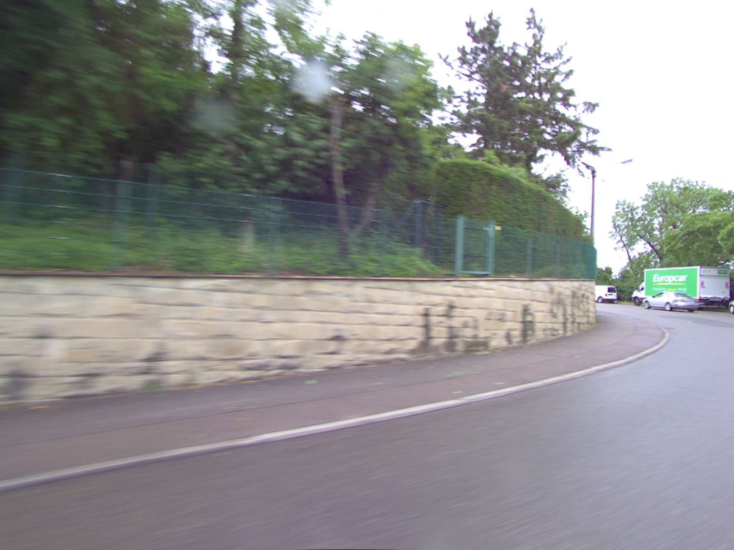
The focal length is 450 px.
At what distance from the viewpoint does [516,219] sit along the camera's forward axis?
1307cm

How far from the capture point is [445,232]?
38.5 ft

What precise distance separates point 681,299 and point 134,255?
37.3 m

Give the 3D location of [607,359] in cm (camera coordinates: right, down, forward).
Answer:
(496, 169, 952)

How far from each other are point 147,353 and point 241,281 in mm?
1716

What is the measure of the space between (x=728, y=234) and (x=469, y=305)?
34.1 m

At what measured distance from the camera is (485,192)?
466 inches

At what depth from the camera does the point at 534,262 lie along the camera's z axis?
1424 cm

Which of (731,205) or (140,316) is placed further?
(731,205)

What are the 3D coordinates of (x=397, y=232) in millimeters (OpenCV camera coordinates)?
(847, -1124, 12454)

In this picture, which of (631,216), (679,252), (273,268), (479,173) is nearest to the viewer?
(273,268)

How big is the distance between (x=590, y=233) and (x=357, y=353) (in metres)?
17.0

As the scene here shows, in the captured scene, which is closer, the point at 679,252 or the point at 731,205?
the point at 731,205

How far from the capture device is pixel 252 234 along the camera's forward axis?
8.90 m

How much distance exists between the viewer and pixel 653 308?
30.7 meters

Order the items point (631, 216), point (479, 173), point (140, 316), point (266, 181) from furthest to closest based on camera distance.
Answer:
point (631, 216)
point (479, 173)
point (266, 181)
point (140, 316)

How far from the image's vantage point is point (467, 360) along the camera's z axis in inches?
350

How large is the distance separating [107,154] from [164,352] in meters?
5.01

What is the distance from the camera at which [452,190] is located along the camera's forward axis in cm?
1154

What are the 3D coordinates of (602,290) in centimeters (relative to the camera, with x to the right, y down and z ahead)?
(2492, 157, 4879)

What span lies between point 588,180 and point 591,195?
2.96ft

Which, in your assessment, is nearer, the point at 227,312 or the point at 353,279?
the point at 227,312

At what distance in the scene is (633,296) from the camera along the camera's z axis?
4429cm
